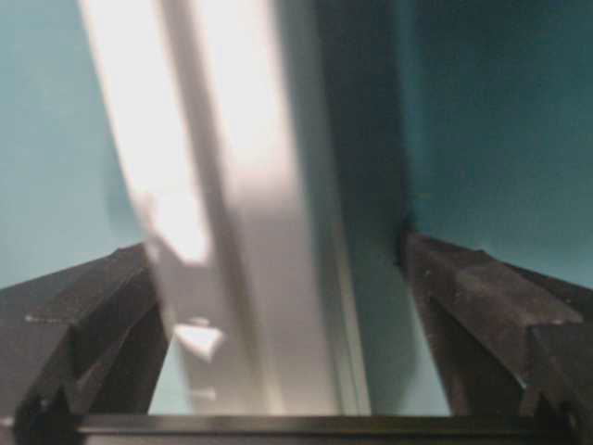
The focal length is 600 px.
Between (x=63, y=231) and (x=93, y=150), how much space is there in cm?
2.6

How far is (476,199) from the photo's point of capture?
0.158m

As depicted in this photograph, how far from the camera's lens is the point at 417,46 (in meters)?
0.142

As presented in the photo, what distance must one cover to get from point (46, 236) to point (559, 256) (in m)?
0.141

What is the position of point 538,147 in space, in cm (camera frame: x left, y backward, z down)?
(-6.2, -15.2, -2.1)

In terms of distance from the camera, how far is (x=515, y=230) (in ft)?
0.530

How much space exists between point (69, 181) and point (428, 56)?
98mm

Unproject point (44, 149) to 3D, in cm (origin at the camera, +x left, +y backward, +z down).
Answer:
(6.5, -15.8, -2.1)

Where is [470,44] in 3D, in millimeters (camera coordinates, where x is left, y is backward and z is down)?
(-42, -142, -44)

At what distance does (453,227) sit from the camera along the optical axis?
16.1 cm

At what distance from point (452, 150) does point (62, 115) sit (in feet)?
0.327

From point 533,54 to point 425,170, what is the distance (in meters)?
0.037

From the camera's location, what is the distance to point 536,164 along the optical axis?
154mm

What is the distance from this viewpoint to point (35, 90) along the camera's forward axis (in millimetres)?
152

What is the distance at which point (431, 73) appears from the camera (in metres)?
0.145

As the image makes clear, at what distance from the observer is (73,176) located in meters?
0.160

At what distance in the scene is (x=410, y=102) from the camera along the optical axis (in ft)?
0.477

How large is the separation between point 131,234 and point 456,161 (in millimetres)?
89
